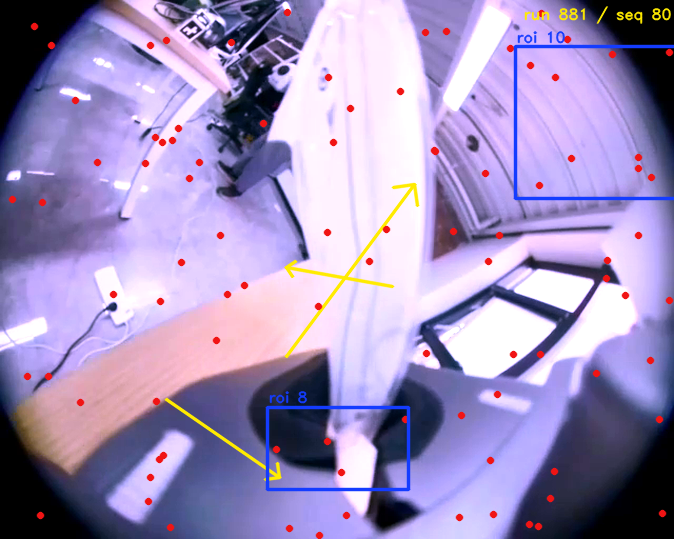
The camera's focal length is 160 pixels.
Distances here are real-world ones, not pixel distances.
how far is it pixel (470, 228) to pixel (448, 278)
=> 1.3 m.
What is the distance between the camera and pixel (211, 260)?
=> 0.9 m.
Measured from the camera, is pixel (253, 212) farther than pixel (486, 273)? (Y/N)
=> Y.
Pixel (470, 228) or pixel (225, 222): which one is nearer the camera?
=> Pixel (225, 222).
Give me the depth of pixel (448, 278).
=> 1.5 m.
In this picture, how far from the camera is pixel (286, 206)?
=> 2.7 m.
